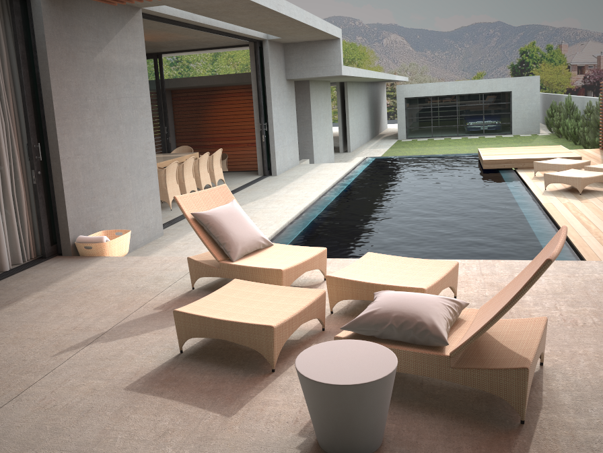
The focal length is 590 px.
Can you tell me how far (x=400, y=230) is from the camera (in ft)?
27.1

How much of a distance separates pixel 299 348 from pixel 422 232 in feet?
14.7

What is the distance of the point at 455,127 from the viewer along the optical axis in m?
29.9

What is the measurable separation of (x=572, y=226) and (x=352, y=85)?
1930 cm

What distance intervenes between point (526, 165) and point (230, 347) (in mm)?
10687

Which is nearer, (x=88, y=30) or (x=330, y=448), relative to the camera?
(x=330, y=448)

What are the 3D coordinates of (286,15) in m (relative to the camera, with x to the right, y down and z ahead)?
(-0.26, -3.59, 9.94)

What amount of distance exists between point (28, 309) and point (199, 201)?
1.68m

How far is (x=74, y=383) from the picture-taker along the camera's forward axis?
3.62m

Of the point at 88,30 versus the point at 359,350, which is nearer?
the point at 359,350

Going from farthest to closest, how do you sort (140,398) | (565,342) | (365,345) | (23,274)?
(23,274), (565,342), (140,398), (365,345)

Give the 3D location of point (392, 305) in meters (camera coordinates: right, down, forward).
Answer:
(0.50, 0.43, 3.34)

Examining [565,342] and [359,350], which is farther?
[565,342]

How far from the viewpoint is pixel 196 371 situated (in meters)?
3.70

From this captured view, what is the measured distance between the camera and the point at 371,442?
2756mm

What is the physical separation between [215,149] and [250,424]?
671 inches

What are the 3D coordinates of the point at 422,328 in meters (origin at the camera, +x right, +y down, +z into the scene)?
(0.63, 0.53, 3.16)

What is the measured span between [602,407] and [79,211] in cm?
563

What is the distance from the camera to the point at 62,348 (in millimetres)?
4158

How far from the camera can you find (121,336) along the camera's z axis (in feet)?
14.1

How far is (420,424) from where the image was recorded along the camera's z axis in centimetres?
299

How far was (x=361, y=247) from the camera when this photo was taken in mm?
7489

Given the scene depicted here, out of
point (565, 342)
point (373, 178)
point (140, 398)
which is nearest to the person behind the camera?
point (140, 398)
